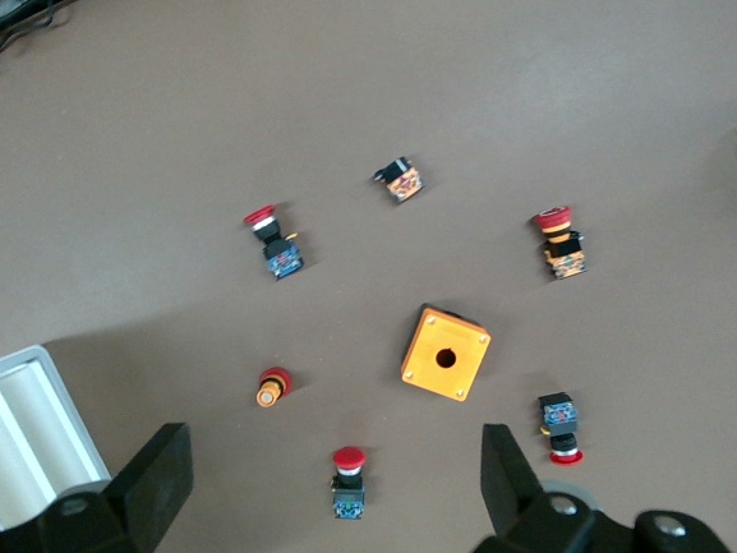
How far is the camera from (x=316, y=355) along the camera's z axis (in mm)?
587

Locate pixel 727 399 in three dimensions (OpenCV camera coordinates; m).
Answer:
(0.428, 0.146, 0.578)

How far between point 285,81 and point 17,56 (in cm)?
29.7

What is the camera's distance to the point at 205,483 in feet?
2.024

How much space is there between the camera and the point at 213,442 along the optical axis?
0.608 metres

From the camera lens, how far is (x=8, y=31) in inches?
21.26

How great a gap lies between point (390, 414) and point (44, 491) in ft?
1.255

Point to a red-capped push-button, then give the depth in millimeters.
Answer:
[350,479], 579 millimeters

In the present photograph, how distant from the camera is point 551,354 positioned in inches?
22.72

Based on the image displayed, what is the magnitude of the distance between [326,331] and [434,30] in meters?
0.356

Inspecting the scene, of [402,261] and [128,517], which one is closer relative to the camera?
[128,517]

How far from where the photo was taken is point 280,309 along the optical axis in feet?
1.903

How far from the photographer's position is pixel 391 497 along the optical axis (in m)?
0.611

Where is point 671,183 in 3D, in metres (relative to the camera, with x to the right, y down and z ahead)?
(0.340, -0.105, 0.543)

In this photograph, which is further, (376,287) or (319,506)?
(319,506)

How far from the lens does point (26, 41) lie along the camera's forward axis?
1.784 feet

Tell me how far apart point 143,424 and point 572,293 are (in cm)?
53.7
